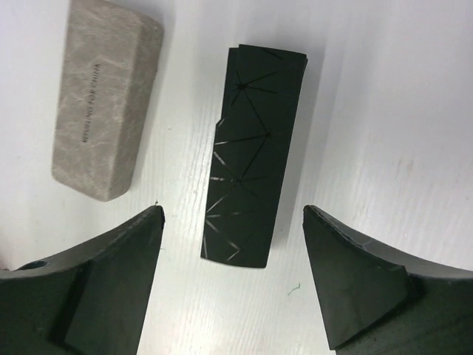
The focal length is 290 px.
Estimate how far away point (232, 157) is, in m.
0.202
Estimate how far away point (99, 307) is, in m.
0.081
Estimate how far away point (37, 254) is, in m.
0.344
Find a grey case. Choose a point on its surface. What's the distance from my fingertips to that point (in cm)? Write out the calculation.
Where the fingertips would meet: at (233, 211), depth ≈ 14.9 cm
Grey case: at (114, 41), depth ≈ 21.5 cm
Ahead = object depth − fingertip depth = 21.5 − 14.9 = 6.6 cm
Right of the fingertips ≈ -9.0 cm
Down from the fingertips ≈ -12.0 cm
Total distance = √(ahead² + right² + down²) = √(6.6² + (-9.0)² + (-12.0)²) = 16.4 cm
